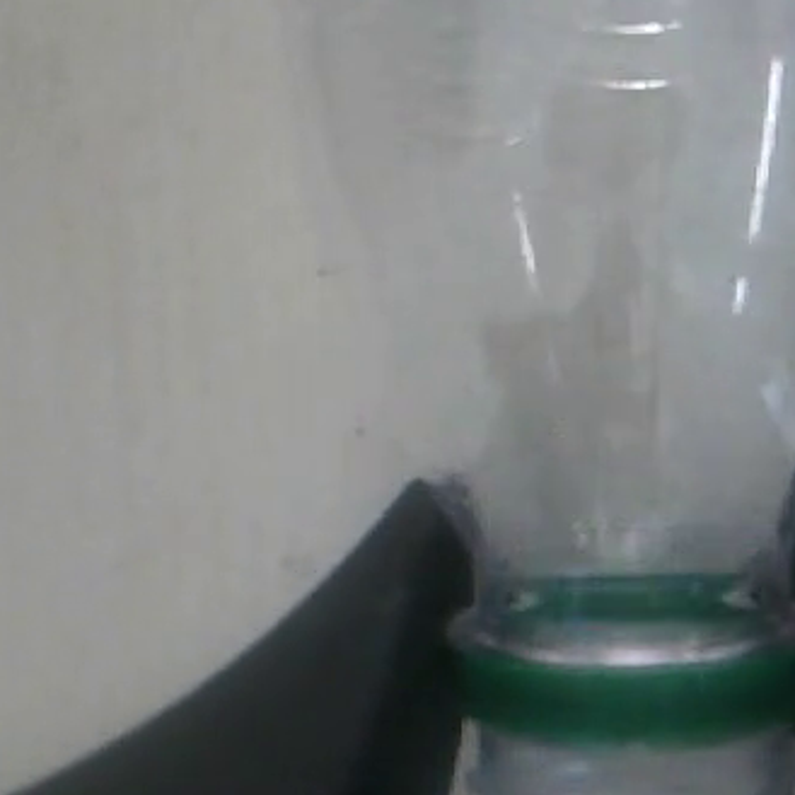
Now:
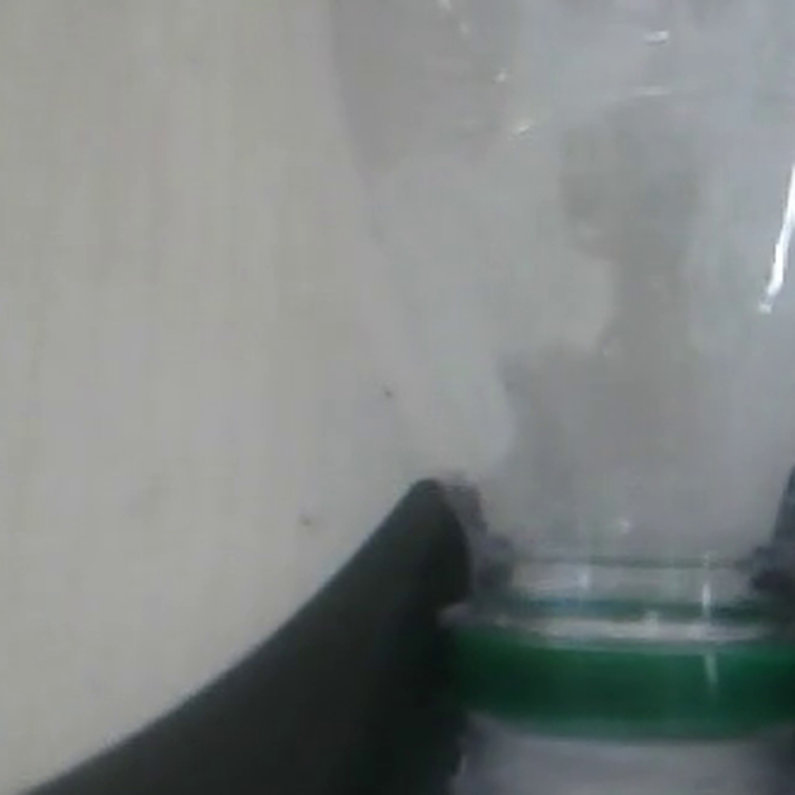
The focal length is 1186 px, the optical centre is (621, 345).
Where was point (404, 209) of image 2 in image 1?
[357, 248]
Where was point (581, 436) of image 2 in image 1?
[552, 461]
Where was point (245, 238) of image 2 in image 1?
[203, 294]
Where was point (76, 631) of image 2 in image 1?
[76, 704]
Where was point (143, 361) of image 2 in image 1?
[115, 428]
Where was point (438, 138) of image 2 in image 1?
[383, 174]
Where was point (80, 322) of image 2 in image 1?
[51, 395]
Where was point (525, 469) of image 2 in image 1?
[499, 501]
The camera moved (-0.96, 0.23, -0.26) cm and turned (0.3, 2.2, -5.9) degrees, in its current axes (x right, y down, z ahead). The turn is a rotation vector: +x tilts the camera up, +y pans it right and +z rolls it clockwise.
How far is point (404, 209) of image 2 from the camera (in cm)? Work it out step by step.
In image 1: (357, 248)
Lens distortion: small
Corrected for the turn = (357, 248) rotated by (-0.3, -2.2, 5.9) degrees = (320, 224)
Parallax in x = 320 - 404 = -84 px
Pixels from centre = 320 - 621 = -301 px
Depth = (focal length * move right - pixels from centre * move ahead) / parallax = (1186 * (-0.96) - (-301) * (-0.26)) / (-84) = (-1138.56 - 78.26) / (-84) = -1216.82 / (-84) = 14.5 cm
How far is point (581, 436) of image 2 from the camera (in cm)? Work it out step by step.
In image 1: (552, 461)
Lens distortion: small
Corrected for the turn = (552, 461) rotated by (-0.3, -2.2, 5.9) degrees = (494, 458)
Parallax in x = 494 - 581 = -87 px
Pixels from centre = 494 - 621 = -127 px
Depth = (focal length * move right - pixels from centre * move ahead) / parallax = (1186 * (-0.96) - (-127) * (-0.26)) / (-87) = (-1138.56 - 33.02) / (-87) = -1171.58 / (-87) = 13.5 cm
